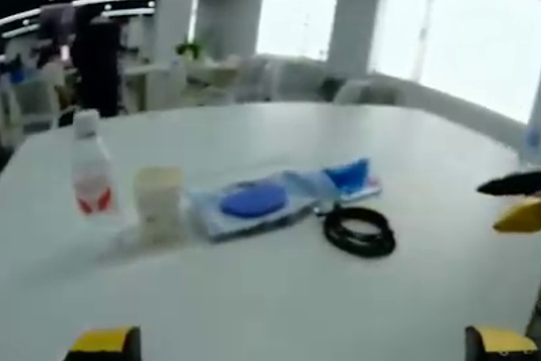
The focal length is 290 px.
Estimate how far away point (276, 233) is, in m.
0.400
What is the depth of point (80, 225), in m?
0.336
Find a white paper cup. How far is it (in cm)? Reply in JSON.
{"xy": [156, 183], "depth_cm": 33.1}
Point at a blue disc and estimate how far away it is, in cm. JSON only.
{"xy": [257, 199], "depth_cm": 44.6}
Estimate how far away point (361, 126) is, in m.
1.045
